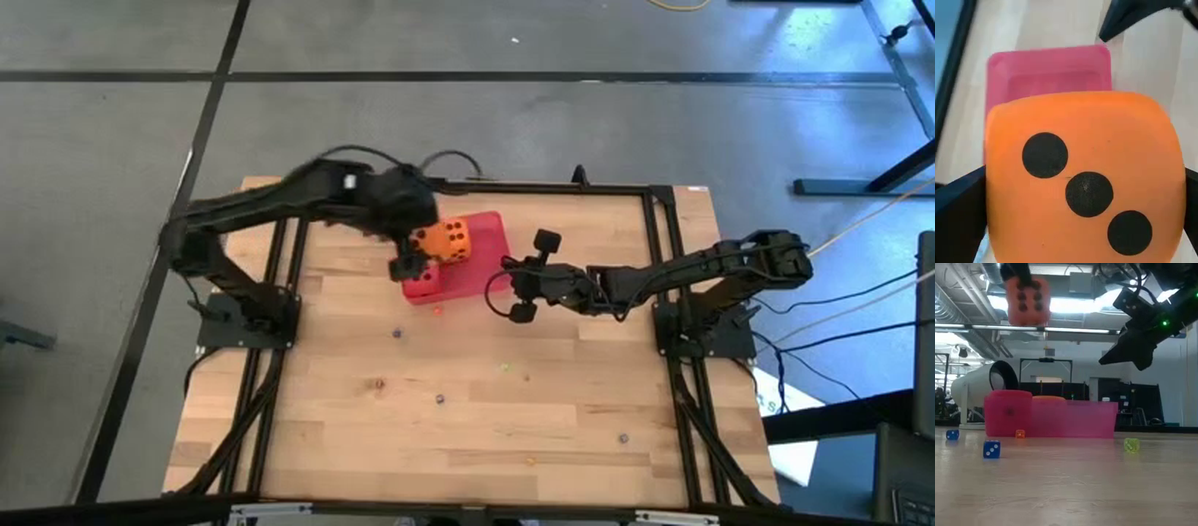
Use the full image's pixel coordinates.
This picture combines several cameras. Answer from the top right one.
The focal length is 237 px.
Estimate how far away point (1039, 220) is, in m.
0.085
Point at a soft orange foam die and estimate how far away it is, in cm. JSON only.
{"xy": [1084, 196], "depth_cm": 8.6}
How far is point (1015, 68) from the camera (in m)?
0.432
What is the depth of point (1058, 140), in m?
0.088
